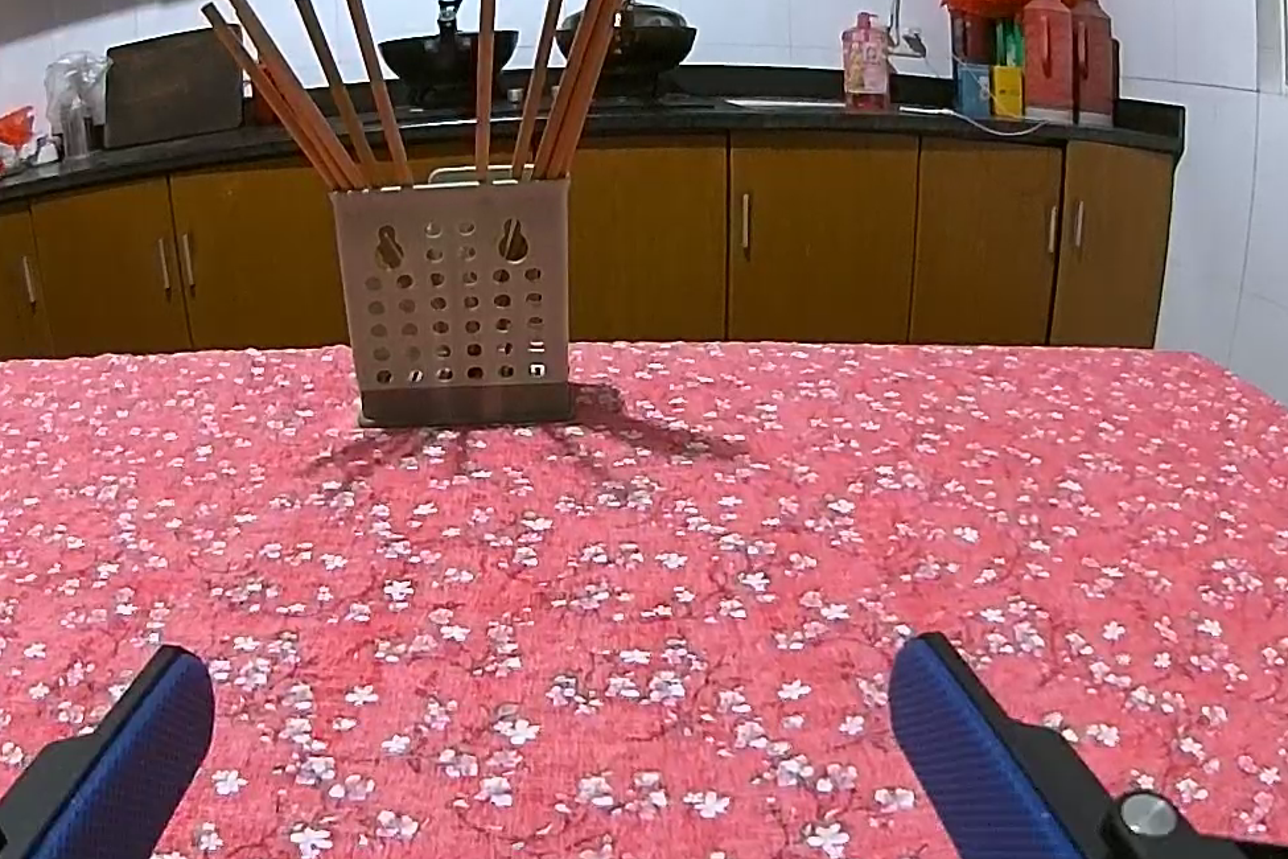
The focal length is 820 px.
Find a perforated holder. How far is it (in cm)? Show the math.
Pixel: (456, 272)
Edges: (450, 169), (455, 424)
Span in the image = √((455 − 450)² + (424 − 169)²) = 255 px
True span ≈ 15.0 cm
Depth = focal length × true span / span in the image = 820 × 15.0 / 255 = 48.2 cm
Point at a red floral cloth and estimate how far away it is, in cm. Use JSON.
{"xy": [551, 827], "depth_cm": 21.6}
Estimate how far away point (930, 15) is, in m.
1.897
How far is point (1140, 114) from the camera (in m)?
1.579
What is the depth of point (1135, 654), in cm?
25.2
